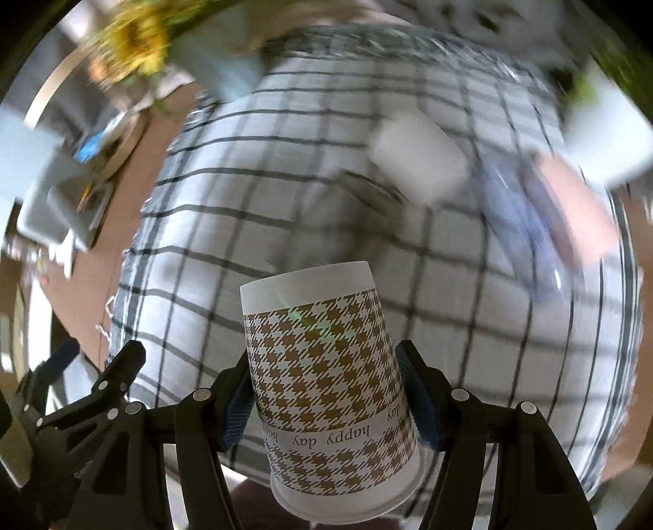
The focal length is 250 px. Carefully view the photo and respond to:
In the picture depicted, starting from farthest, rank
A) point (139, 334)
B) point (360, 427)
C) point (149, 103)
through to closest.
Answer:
point (149, 103)
point (139, 334)
point (360, 427)

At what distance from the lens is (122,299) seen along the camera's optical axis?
259 mm

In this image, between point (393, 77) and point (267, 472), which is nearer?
point (267, 472)

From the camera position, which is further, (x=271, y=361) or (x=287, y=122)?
(x=287, y=122)

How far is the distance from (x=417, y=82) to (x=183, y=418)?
0.40 m

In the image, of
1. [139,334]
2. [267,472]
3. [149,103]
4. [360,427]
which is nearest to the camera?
[360,427]

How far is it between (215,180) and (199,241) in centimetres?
7.8

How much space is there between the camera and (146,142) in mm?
342

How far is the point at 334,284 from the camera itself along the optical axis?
0.08 meters

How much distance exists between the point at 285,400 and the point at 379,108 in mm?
306

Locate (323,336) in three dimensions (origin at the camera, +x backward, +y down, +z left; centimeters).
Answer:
(-7.8, 1.8, 0.2)

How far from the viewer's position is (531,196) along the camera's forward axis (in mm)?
188

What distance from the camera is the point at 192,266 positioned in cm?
24.3

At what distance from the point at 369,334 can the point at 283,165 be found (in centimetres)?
22.5

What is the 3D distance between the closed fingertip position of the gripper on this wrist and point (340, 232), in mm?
120

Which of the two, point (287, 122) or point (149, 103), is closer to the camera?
point (287, 122)

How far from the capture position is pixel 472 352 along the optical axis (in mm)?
178

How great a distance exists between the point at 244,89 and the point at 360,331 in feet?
1.30

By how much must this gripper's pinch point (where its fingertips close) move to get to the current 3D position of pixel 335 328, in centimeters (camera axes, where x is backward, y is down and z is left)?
(5.0, -2.1, -0.1)

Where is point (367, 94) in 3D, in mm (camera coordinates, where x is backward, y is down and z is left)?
(-253, -235, -47)

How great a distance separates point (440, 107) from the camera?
0.756 feet

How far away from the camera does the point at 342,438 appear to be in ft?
0.23

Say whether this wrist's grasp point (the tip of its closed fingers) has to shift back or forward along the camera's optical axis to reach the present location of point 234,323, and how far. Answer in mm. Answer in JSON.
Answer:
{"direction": "forward", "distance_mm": 92}

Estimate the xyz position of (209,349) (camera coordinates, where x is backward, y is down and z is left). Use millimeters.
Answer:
(-220, 68, 118)

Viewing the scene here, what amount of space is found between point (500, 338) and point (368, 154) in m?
0.22

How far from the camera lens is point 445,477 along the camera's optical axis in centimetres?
4.2

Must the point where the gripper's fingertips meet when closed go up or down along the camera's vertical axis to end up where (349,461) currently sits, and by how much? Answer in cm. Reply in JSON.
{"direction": "down", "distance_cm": 2.5}
